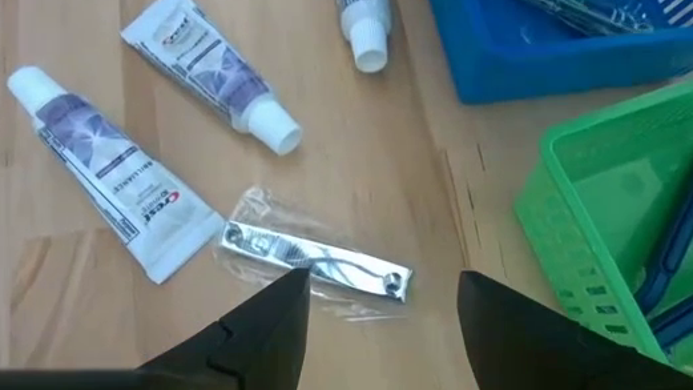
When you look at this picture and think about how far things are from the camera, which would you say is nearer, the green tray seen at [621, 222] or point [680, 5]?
the green tray seen at [621, 222]
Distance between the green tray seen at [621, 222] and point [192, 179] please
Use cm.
19.6 cm
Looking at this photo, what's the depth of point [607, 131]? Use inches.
6.2 in
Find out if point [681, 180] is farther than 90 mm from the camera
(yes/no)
yes
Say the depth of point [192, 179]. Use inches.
7.5 in
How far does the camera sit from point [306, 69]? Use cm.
21.2 cm
